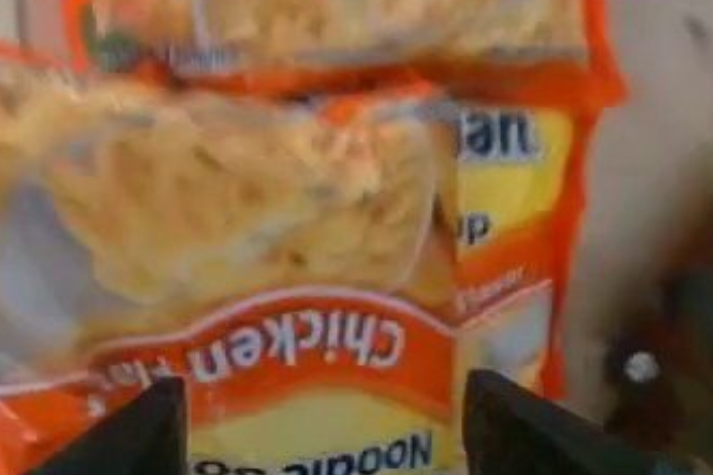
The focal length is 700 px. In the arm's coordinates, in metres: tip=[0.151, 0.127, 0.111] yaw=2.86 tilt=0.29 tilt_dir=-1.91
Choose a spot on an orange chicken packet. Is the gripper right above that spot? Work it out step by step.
Orange chicken packet: pixel (215, 289)
Going straight down, the gripper lands at: (308, 367)
Offset right in the image: about -0.020 m
Offset up in the image: about 0.017 m
Image right, in the arm's axes = (cos(yaw), sin(yaw)) = (cos(2.86), sin(2.86)) = (-0.961, 0.278)
Image up, in the arm's axes = (-sin(yaw), cos(yaw)) = (-0.278, -0.961)
Move = offset right * image right + offset up * image up = -0.020 * (-0.961, 0.278) + 0.017 * (-0.278, -0.961) = (0.014, -0.022) m
Target = tip + move = (0.151, 0.127) + (0.014, -0.022) = (0.165, 0.105) m
Distance to move = sqrt(0.014^2 + (-0.022)^2) = 0.026 m
Lined up (within 0.02 m)? 0.026 >= 0.02, so no
